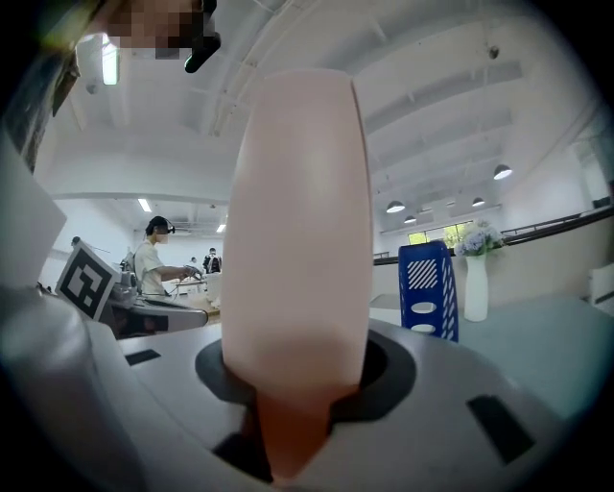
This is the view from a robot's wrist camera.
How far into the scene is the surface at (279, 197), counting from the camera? 0.06 metres.
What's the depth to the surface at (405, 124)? 2.17 metres.
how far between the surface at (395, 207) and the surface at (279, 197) 4.23 metres.
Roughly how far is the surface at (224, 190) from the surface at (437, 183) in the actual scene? 5.91 metres.
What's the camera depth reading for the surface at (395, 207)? 3.45 metres.
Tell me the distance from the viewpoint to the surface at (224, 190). 2.22 metres.
